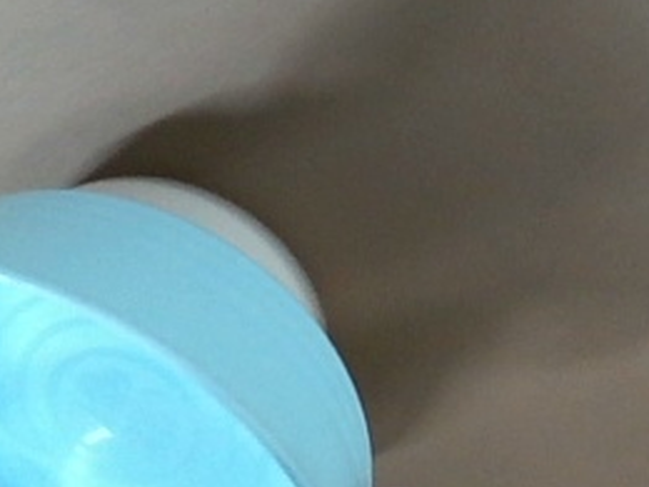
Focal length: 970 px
<question>If I'm looking through this camera, how far away is the spot at <487, 183>, in centimeters?</question>
<answer>25.4 centimetres</answer>
<question>depth of the spot at <138, 258>
In centimeters, please.</question>
<answer>14.0 centimetres</answer>
<question>Say how far the spot at <163, 201> is from the spot at <118, 78>. In centimeters, please.</question>
<answer>3.8 centimetres</answer>
<question>From the camera's viewpoint, is the spot at <385, 51> closer in than the spot at <116, 483>?</question>
<answer>No</answer>
